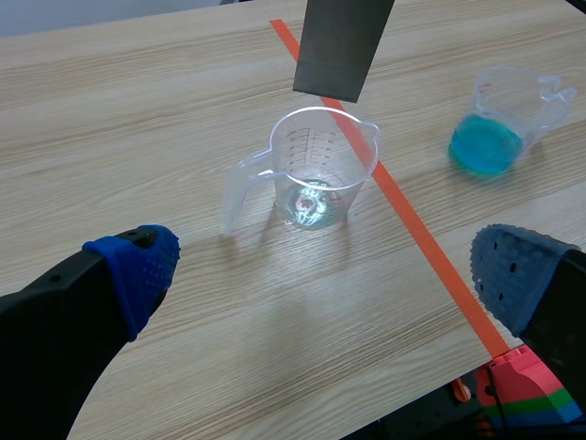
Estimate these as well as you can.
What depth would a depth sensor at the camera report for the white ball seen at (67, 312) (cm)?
This photo doesn't show any white ball.
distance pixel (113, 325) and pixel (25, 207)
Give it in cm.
It comes to 36.9 centimeters.
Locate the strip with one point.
(427, 242)
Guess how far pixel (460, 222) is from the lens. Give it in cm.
The depth is 39.3 centimeters.
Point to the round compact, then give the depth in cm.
The camera can't see the round compact from here.
